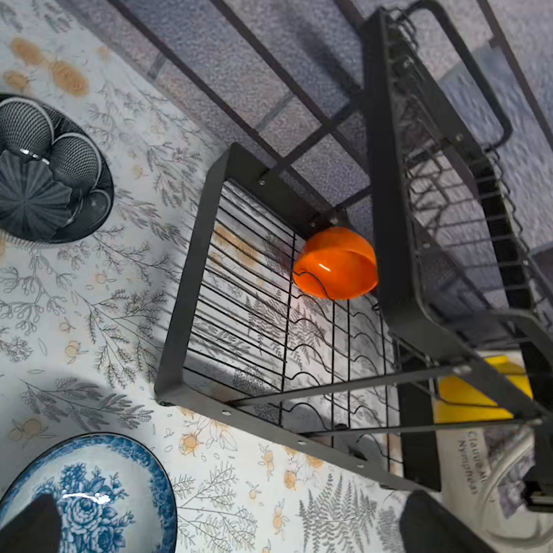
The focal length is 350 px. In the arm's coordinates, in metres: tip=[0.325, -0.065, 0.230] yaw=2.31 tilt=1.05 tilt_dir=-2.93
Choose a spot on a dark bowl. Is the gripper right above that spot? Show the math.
Dark bowl: pixel (24, 168)
Spot straight below the gripper: (37, 480)
Error right in the picture: about -0.045 m
Error up in the picture: about 0.221 m
Picture right, in the arm's axes = (cos(yaw), sin(yaw)) = (cos(2.31), sin(2.31)) = (-0.674, 0.739)
Picture up, in the arm's axes = (-sin(yaw), cos(yaw)) = (-0.739, -0.674)
Move = error right * picture right + error up * picture up = -0.045 * (-0.674, 0.739) + 0.221 * (-0.739, -0.674) = (-0.133, -0.182) m
New position = tip + move = (0.325, -0.065) + (-0.133, -0.182) = (0.192, -0.247) m
Distance to move = sqrt((-0.133)^2 + (-0.182)^2) = 0.225 m
Lined up (within 0.02 m)? 0.225 >= 0.02, so no
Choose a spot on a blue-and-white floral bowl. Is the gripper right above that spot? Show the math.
Blue-and-white floral bowl: pixel (100, 517)
Spot straight below the gripper: (37, 480)
Error right in the picture: about 0.052 m
Error up in the picture: about -0.026 m
Picture right, in the arm's axes = (cos(yaw), sin(yaw)) = (cos(2.31), sin(2.31)) = (-0.674, 0.739)
Picture up, in the arm's axes = (-sin(yaw), cos(yaw)) = (-0.739, -0.674)
Move = error right * picture right + error up * picture up = 0.052 * (-0.674, 0.739) + (-0.026) * (-0.739, -0.674) = (-0.016, 0.056) m
New position = tip + move = (0.325, -0.065) + (-0.016, 0.056) = (0.309, -0.009) m
Distance to move = sqrt((-0.016)^2 + 0.056^2) = 0.058 m
Lined up (within 0.02 m)? 0.058 >= 0.02, so no
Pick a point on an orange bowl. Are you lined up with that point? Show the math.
Orange bowl: pixel (336, 261)
Spot straight below the gripper: (37, 480)
Error right in the picture: about 0.317 m
Error up in the picture: about 0.242 m
Picture right, in the arm's axes = (cos(yaw), sin(yaw)) = (cos(2.31), sin(2.31)) = (-0.674, 0.739)
Picture up, in the arm's axes = (-sin(yaw), cos(yaw)) = (-0.739, -0.674)
Move = error right * picture right + error up * picture up = 0.317 * (-0.674, 0.739) + 0.242 * (-0.739, -0.674) = (-0.392, 0.071) m
New position = tip + move = (0.325, -0.065) + (-0.392, 0.071) = (-0.067, 0.006) m
Distance to move = sqrt((-0.392)^2 + 0.071^2) = 0.398 m
Lined up (within 0.02 m)? 0.398 >= 0.02, so no
